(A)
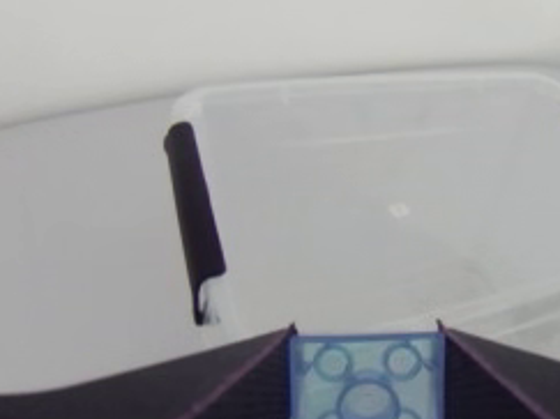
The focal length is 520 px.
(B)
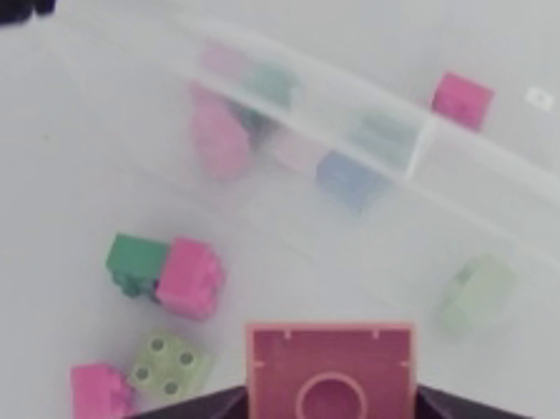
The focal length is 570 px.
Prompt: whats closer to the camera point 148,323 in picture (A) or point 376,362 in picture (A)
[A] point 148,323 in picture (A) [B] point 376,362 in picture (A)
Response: B

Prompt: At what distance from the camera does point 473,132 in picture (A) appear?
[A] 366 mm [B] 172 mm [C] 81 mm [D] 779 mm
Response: A

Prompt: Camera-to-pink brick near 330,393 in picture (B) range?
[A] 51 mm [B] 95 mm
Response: B

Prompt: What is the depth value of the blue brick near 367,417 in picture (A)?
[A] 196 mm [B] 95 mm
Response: B

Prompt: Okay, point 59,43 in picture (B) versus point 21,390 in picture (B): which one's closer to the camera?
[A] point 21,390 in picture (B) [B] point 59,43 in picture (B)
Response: A

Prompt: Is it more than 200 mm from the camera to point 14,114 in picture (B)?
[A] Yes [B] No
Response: A

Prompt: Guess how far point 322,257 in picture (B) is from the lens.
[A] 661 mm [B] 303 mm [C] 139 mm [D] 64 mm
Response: B

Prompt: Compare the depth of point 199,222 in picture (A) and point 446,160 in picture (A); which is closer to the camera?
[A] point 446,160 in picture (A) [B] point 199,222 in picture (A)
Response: B

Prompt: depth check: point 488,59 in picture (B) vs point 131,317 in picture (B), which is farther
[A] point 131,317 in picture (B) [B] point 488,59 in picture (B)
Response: B

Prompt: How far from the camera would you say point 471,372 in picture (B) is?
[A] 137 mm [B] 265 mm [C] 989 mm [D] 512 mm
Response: B

